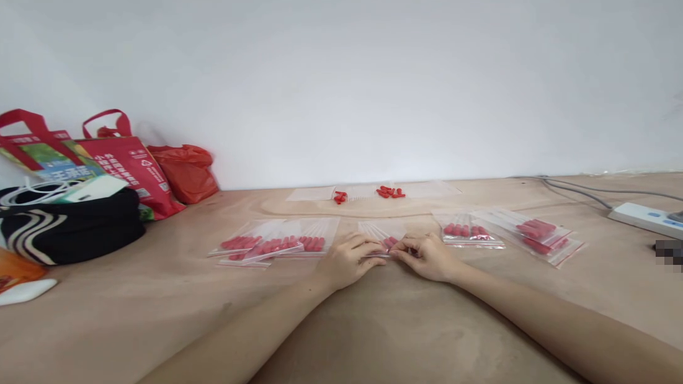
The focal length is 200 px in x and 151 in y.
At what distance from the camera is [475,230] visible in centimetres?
36.5

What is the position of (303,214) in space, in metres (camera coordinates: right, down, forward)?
(-0.094, 0.076, 0.514)

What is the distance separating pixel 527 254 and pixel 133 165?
88.4cm

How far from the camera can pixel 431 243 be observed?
0.28m

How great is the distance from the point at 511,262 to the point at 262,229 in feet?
1.56

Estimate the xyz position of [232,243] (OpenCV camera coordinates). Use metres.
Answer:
(-0.212, 0.135, 0.416)

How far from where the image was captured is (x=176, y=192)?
2.069 feet

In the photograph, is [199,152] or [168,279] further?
[199,152]

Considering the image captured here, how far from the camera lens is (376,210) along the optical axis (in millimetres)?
485

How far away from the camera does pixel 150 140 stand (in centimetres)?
68.1

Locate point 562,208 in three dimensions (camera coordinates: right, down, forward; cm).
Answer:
(50.9, 5.3, 40.5)

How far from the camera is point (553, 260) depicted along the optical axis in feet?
0.92

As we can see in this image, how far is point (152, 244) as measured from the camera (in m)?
0.48

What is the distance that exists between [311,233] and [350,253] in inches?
6.40

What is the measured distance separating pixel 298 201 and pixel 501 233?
0.49 meters

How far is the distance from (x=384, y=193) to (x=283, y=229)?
0.967 feet

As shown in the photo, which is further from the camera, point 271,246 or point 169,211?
point 169,211

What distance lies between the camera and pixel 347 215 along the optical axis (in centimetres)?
48.3

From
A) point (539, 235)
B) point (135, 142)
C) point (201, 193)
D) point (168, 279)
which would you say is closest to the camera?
point (539, 235)

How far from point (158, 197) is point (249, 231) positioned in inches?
12.46

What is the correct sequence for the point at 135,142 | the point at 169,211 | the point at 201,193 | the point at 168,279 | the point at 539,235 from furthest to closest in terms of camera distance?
the point at 201,193
the point at 169,211
the point at 135,142
the point at 168,279
the point at 539,235

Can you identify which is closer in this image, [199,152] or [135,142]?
[135,142]

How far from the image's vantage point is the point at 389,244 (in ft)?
1.21
